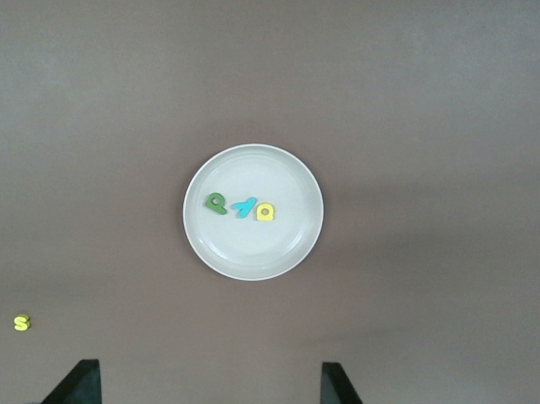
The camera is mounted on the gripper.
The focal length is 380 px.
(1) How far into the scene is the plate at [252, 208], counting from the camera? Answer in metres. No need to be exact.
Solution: ~0.55 metres
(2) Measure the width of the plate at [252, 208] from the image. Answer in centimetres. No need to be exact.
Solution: ~20 centimetres
